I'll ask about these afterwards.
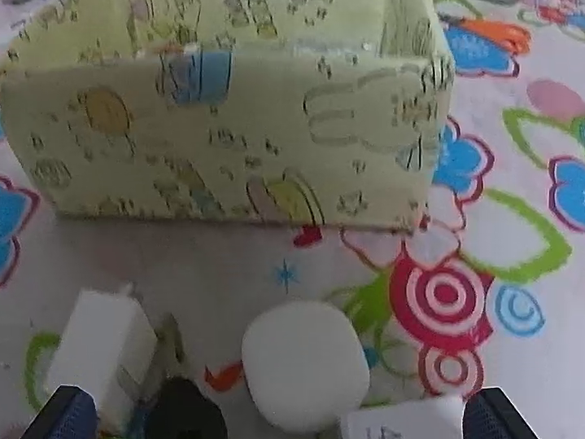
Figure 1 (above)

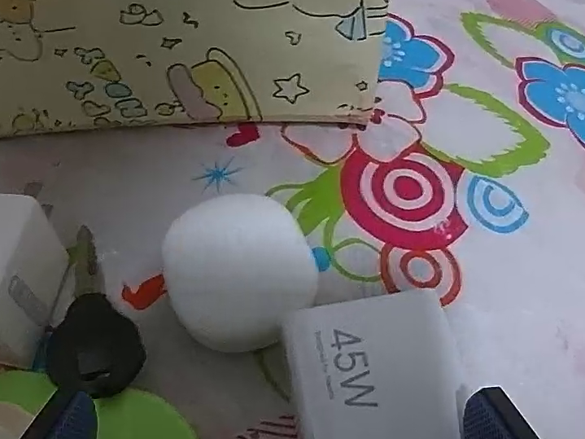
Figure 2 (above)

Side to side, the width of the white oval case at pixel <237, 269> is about 1.8 inches.
